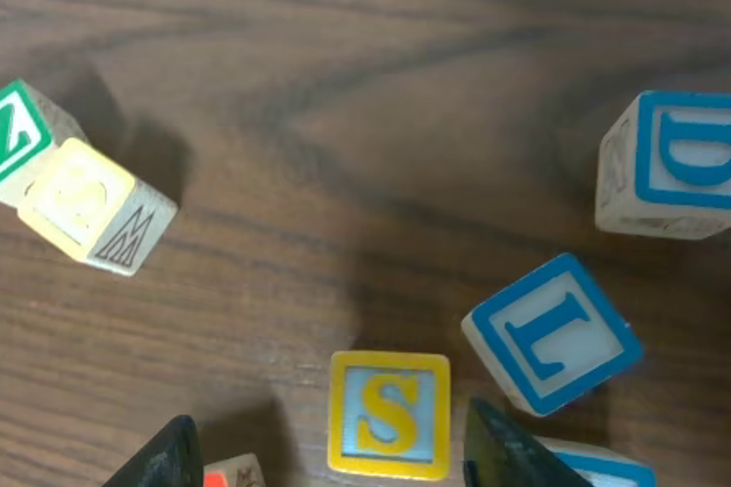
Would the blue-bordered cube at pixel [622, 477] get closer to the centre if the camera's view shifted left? no
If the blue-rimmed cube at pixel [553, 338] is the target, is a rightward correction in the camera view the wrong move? no
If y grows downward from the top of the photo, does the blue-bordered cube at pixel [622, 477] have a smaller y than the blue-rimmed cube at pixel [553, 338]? no
